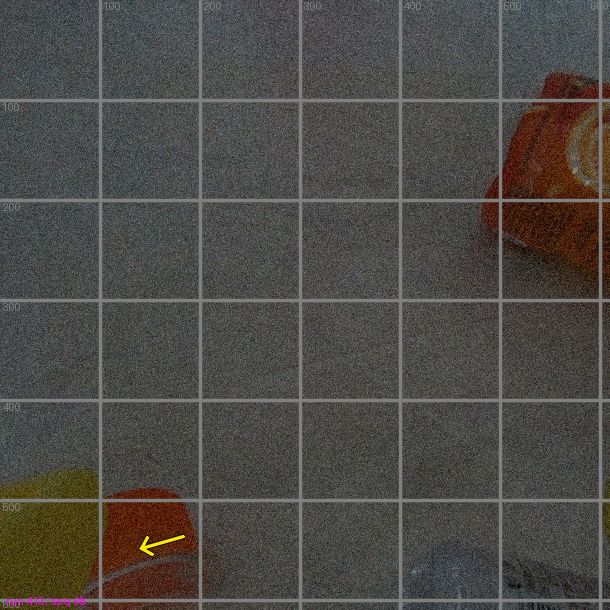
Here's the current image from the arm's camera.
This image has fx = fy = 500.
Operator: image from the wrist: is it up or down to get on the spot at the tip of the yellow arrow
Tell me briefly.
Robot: The gripper should go down.
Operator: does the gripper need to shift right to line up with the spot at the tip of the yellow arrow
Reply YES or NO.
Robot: NO
